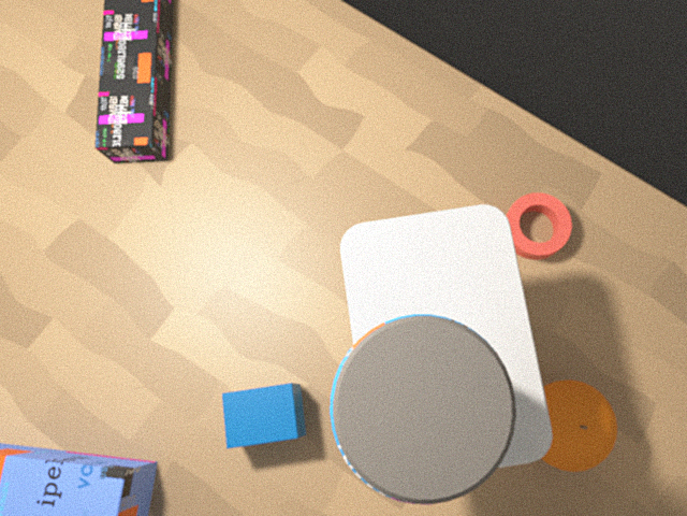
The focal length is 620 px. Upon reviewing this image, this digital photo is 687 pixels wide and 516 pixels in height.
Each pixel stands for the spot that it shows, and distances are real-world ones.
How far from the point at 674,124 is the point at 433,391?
0.902m

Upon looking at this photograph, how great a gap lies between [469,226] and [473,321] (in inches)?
2.41

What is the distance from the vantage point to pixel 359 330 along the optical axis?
387 mm

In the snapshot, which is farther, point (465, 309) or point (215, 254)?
point (215, 254)

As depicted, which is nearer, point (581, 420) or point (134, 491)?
point (581, 420)

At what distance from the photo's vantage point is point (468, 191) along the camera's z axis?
1.726ft

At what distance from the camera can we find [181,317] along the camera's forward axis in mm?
526

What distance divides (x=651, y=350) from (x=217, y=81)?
437 mm

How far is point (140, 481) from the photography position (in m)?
0.472

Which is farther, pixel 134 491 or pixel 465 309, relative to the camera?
pixel 134 491

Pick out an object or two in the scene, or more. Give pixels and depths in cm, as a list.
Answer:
- block (263, 415): 46.2 cm
- jar (423, 409): 23.1 cm

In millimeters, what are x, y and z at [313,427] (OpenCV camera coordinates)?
(-23, 134, 496)

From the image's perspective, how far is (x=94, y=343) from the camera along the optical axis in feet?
1.731

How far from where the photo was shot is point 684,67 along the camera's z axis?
2.726 ft

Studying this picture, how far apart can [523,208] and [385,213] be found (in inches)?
4.49

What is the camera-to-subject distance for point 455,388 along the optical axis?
0.760 feet

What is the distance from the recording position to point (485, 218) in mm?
394

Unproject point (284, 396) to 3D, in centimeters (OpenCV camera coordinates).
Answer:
(-4.3, 10.2, 46.3)
